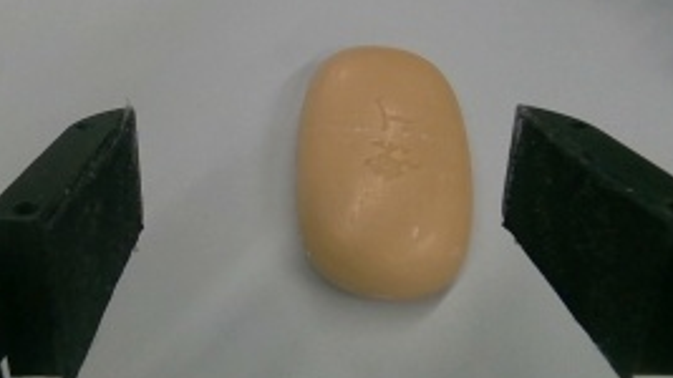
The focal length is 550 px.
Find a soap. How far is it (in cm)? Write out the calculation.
Pixel: (381, 167)
Edges: (296, 173), (472, 173)
Size in pixels = 472 − 296 = 176 px
Actual size ≈ 5.6 cm
Distance = focal length × actual size ÷ size in pixels = 550 × 5.6 ÷ 176 = 17.5 cm
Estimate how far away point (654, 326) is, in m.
0.069
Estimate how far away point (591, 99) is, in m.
0.216
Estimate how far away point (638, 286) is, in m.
0.070
